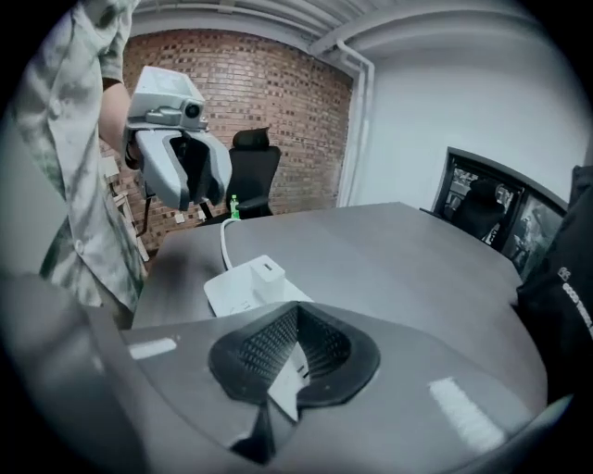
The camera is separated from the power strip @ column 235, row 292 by 5.1 in.
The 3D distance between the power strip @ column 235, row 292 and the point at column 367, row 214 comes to 18.5 in.
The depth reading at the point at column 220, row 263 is 7.9 in.
